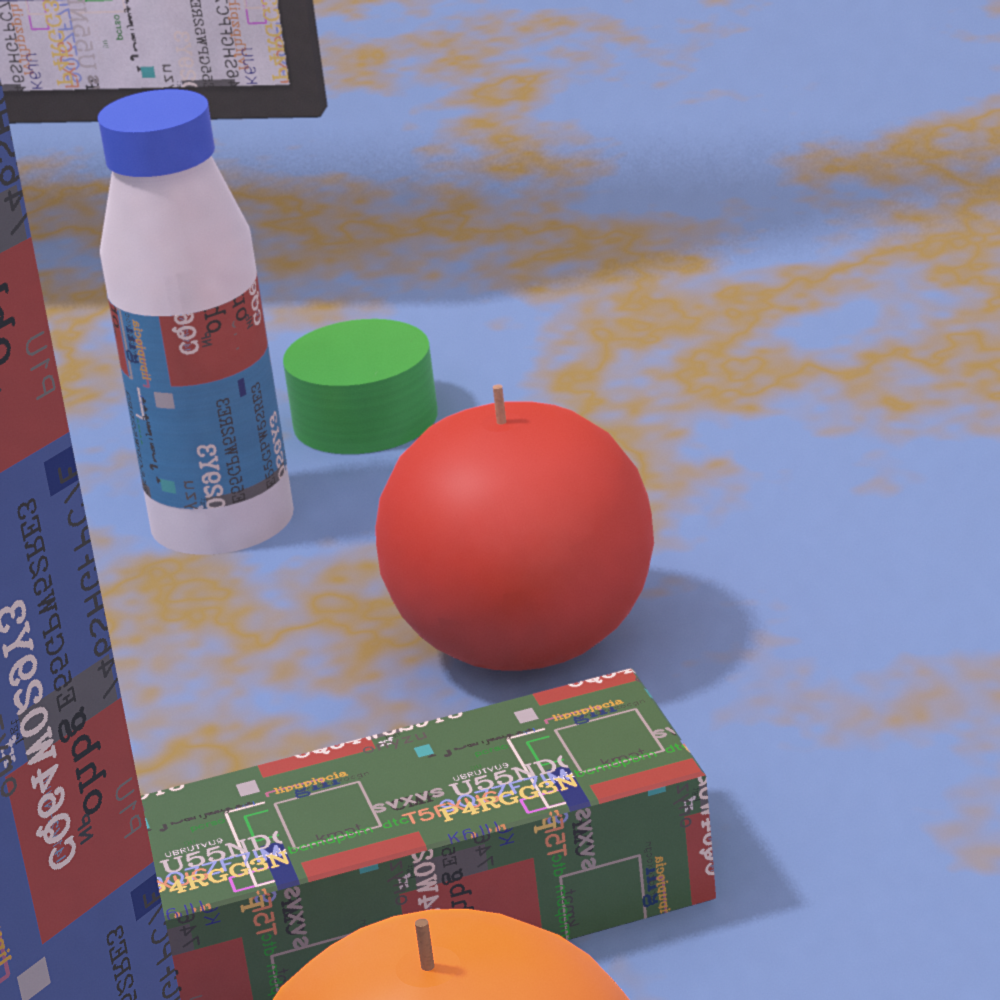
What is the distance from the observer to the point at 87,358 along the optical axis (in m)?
0.967

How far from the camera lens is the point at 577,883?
0.667 meters

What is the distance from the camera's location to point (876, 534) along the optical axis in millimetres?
818

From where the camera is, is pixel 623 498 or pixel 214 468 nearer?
pixel 623 498

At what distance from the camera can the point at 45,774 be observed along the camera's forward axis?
45.3 centimetres

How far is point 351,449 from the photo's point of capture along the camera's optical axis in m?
0.889

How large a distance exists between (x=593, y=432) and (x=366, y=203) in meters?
0.318

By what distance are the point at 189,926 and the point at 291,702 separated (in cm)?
14.0

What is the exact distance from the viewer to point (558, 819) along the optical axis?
657mm

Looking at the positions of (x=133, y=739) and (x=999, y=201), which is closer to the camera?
(x=133, y=739)

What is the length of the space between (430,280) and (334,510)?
0.506 feet

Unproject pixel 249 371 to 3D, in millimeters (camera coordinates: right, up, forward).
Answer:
(-70, 36, 826)

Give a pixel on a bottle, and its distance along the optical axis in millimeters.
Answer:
(190,330), 811 millimeters

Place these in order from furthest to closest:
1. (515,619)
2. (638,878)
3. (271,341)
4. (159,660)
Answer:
(271,341) > (159,660) > (515,619) > (638,878)

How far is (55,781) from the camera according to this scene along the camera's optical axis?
0.455m

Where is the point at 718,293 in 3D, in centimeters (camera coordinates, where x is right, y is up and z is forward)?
(7.1, 6.7, 96.1)

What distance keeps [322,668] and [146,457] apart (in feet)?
0.308

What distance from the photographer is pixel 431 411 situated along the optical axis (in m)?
0.899
